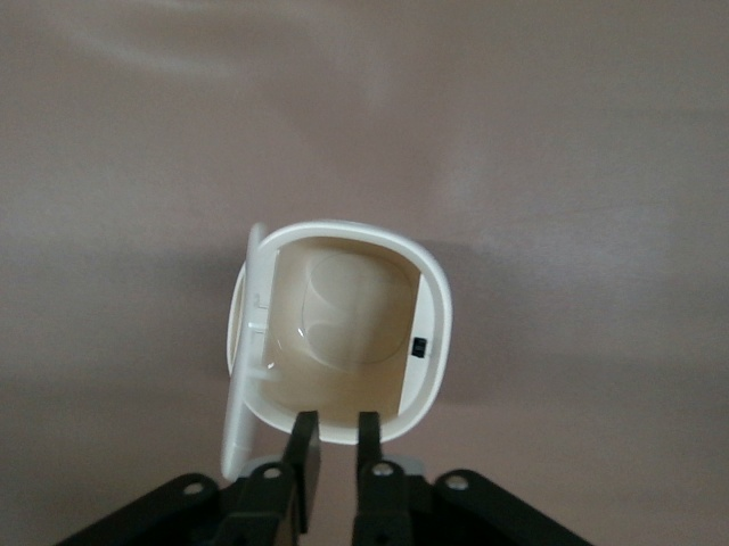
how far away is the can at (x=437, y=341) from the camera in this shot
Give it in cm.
25.9

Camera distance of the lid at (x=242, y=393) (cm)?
26.8

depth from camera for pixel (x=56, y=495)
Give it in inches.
16.8

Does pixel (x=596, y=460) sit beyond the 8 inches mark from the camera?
yes

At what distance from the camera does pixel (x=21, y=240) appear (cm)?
41.8

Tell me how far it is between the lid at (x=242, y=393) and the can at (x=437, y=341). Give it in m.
0.123

